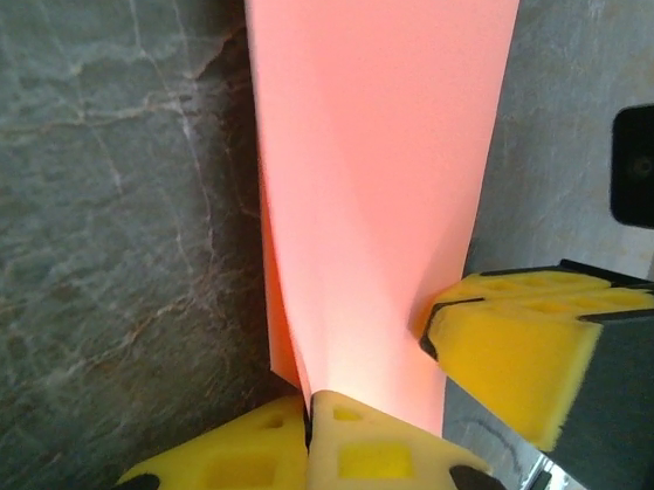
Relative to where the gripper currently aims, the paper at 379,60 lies 12 mm right and 65 mm up.
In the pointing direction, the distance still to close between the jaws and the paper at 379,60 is 30 mm.
